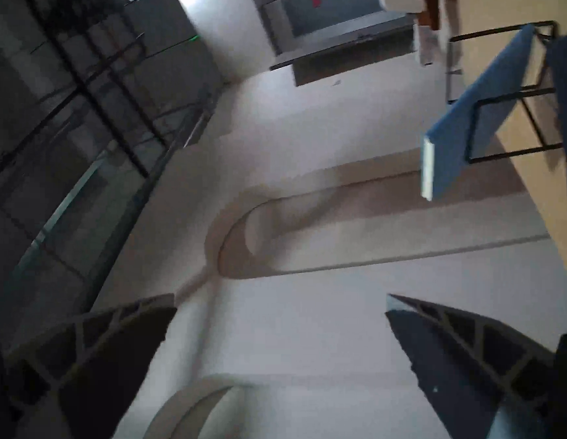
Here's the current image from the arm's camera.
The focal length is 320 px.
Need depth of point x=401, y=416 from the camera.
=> Its depth is about 119.8 cm.
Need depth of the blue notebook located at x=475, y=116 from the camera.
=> Its depth is about 32.6 cm.
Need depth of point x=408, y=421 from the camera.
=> Its depth is about 117.5 cm.
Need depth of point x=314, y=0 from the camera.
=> Its depth is about 513.1 cm.
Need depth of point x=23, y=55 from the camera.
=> Its depth is about 313.9 cm.
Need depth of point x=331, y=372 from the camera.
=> Its depth is about 124.6 cm.
